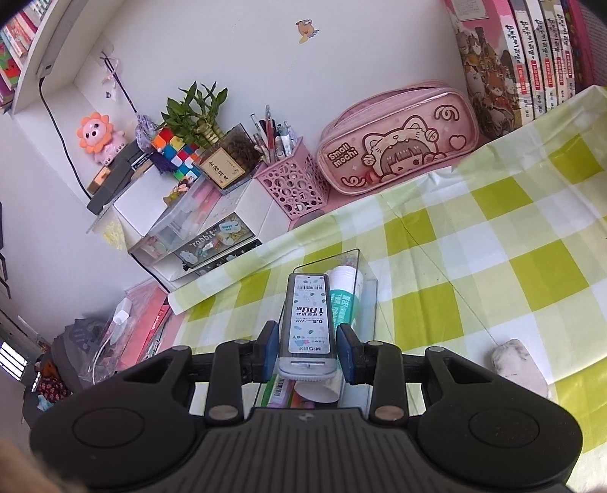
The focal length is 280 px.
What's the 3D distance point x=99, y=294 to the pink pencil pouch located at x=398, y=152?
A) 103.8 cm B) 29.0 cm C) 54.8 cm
A

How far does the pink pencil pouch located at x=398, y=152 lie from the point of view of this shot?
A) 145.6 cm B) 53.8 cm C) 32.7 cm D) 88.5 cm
C

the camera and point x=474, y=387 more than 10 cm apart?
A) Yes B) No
B

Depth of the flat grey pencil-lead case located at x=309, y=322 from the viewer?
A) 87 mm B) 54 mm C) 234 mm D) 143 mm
D

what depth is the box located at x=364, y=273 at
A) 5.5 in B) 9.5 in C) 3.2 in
B

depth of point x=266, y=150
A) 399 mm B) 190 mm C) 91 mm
A

